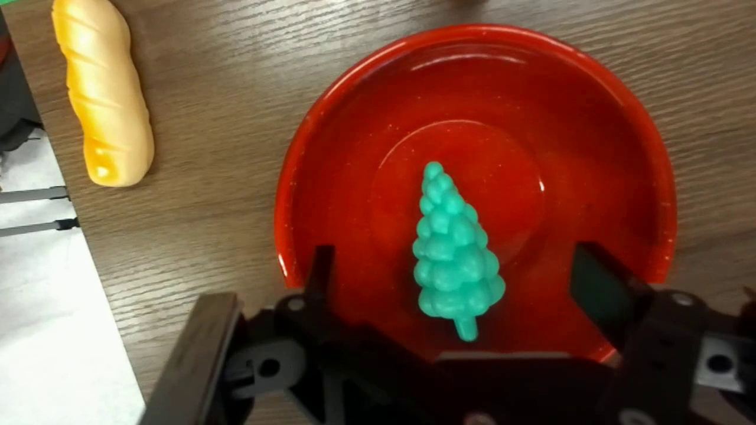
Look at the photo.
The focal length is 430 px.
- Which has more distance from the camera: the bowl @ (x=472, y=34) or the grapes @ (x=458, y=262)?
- The grapes
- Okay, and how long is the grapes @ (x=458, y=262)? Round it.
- Roughly 9 cm
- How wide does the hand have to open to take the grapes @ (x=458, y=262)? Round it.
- Roughly 4 cm
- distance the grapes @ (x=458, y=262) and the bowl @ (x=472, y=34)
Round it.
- Roughly 10 cm
